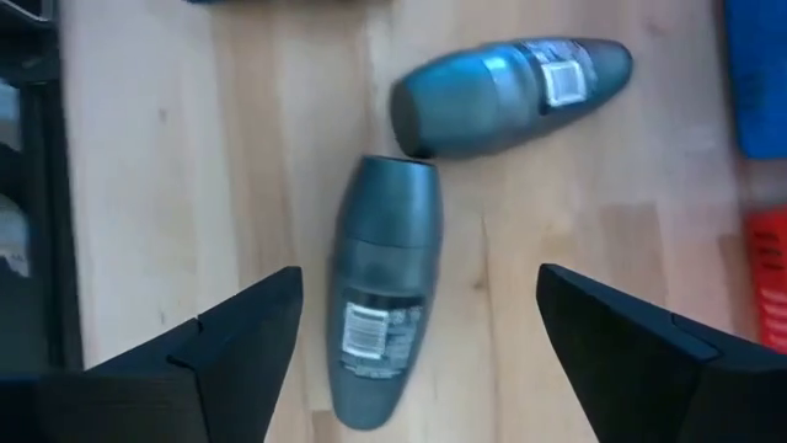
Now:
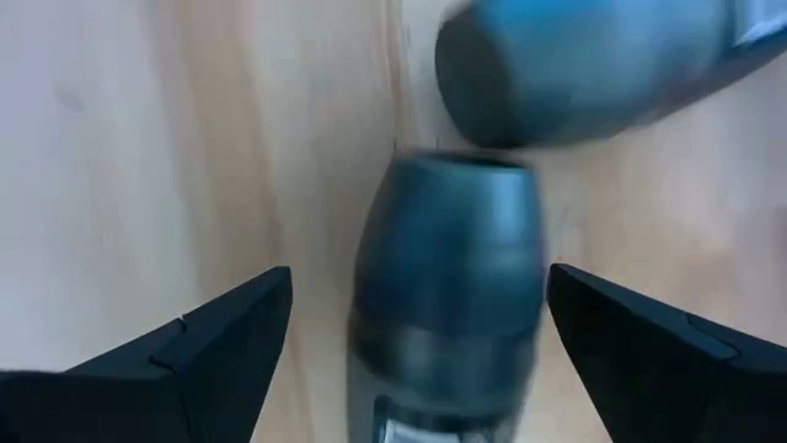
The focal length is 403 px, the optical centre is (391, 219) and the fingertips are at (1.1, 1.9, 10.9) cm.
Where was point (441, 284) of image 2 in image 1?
[382, 221]
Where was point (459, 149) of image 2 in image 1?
[399, 157]
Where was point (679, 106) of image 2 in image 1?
[519, 142]
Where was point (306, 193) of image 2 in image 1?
[307, 182]
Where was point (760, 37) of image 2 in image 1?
[568, 103]
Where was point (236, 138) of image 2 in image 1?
[266, 145]
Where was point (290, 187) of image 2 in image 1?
[297, 178]
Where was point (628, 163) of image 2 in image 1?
[509, 177]
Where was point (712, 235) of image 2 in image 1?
[559, 223]
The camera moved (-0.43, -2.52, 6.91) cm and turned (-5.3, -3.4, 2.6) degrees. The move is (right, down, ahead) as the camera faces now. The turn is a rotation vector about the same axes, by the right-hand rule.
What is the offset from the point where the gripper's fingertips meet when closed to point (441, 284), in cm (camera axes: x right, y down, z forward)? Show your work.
In image 1: (382, 221)
Lens distortion: small
Corrected for the turn = (382, 221) rotated by (5.3, 3.4, -2.6) degrees = (405, 183)
Shift in y = 183 − 284 = -101 px
Pixels from centre = 183 − 219 = -36 px
Depth = (focal length × move down − pixels from centre × move ahead) ÷ shift = (403 × (-2.52) − (-36) × 6.91) ÷ (-101) = (-1015.56 − (-248.76)) ÷ (-101) = -766.8 ÷ (-101) = 7.6 cm
Right of the camera = (x − centre x) × depth ÷ focal length = (441 − 391) × 7.6 ÷ 403 = 0.9 cm
Down from the camera = (y − centre y) × depth ÷ focal length = (284 − 219) × 7.6 ÷ 403 = 1.2 cm
From the fingertips = (right, down, depth) − fingertips = (0.9, 1.2, 7.6) − (1.1, 1.9, 10.9) = (-0.2, -0.7, -3.3) cm
Between the fingers? maybe
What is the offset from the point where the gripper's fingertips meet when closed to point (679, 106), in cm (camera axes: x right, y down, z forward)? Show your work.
In image 1: (519, 142)
Lens distortion: small
Corrected for the turn = (519, 142) rotated by (5.3, 3.4, -2.6) degrees = (545, 94)
Shift in x = 545 − 679 = -134 px
Pixels from centre = 545 − 391 = 154 px
Depth = (focal length × move right − pixels from centre × move ahead) ÷ shift = (403 × (-0.43) − 154 × 6.91) ÷ (-134) = (-173.29 − 1064.14) ÷ (-134) = -1237.43 ÷ (-134) = 9.2 cm
Right of the camera = (x − centre x) × depth ÷ focal length = (679 − 391) × 9.2 ÷ 403 = 6.6 cm
Down from the camera = (y − centre y) × depth ÷ focal length = (106 − 219) × 9.2 ÷ 403 = -2.6 cm
From the fingertips = (right, down, depth) − fingertips = (6.6, -2.6, 9.2) − (1.1, 1.9, 10.9) = (5.5, -4.5, -1.7) cm
Between the fingers? no
